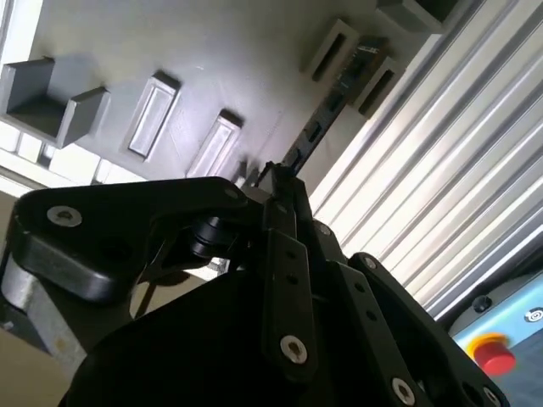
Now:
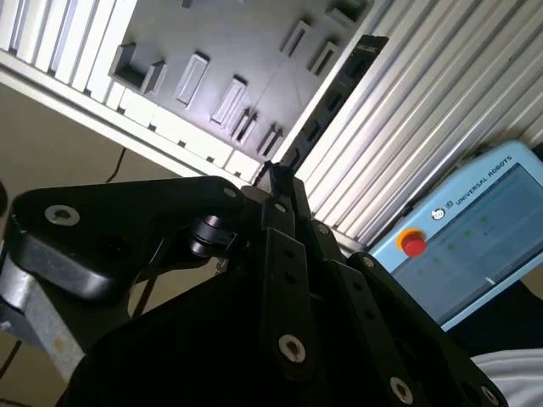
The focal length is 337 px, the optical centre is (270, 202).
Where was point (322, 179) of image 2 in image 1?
hidden
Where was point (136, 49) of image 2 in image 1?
[55, 69]
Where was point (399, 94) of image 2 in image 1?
[485, 137]
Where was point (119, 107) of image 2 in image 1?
[42, 155]
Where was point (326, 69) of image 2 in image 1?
[377, 102]
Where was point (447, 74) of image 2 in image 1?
out of view
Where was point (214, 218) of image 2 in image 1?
moved
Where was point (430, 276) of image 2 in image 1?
[507, 387]
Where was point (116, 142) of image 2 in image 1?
hidden
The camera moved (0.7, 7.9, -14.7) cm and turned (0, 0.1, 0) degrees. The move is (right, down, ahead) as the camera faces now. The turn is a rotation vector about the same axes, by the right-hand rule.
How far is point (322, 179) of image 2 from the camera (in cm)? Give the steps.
Same point in image 1: hidden, so can't triangulate
Depth ≈ 44.5 cm
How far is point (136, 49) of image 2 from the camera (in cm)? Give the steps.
Same point in image 1: (55, 69)
Lens distortion: small
Corrected for the turn = (55, 69) rotated by (0, -0.1, 0) degrees = (54, 69)
Parallax in x = 54 - 136 = -82 px
Pixels from centre = 54 - 270 = -216 px
Depth = (focal length * move right - pixels from centre * move ahead) / parallax = (337 * 0.7 - (-216) * (-14.7)) / (-82) = (235.9 - 3175.2) / (-82) = -2939.3 / (-82) = 35.8 cm
